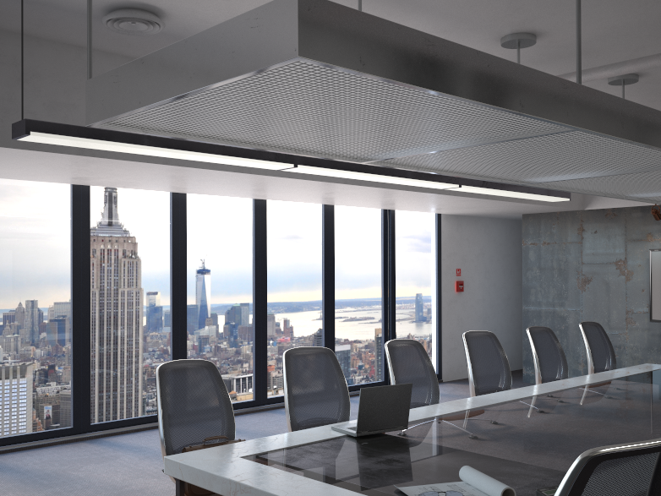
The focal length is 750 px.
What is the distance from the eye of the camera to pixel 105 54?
5689 mm

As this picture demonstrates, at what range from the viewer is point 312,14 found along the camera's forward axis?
87.5 inches

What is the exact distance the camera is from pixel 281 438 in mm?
4135

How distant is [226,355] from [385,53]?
673cm

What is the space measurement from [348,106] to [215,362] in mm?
6174

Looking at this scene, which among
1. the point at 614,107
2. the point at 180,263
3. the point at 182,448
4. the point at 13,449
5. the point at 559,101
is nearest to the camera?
the point at 559,101

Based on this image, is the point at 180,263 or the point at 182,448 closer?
the point at 182,448

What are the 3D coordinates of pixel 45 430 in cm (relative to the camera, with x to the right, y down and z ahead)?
(-279, 178, 724)

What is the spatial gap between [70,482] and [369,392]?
307 cm

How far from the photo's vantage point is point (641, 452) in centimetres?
220

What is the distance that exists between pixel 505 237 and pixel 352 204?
13.0 ft

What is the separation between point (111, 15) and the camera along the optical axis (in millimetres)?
4738

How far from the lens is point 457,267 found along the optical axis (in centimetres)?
1168

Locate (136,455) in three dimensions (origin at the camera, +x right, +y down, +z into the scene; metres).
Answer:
(-1.78, 1.90, 6.78)

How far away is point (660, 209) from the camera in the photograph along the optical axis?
390 inches

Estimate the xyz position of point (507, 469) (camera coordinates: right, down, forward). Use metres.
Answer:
(0.83, 1.03, 3.49)

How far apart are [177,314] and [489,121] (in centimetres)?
573

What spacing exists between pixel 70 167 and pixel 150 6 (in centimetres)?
193

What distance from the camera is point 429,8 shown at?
4835mm

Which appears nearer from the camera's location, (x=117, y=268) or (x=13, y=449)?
(x=13, y=449)

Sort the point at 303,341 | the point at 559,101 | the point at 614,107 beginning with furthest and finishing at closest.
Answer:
1. the point at 303,341
2. the point at 614,107
3. the point at 559,101

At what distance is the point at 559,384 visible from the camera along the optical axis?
613 cm

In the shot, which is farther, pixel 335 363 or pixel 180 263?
pixel 180 263
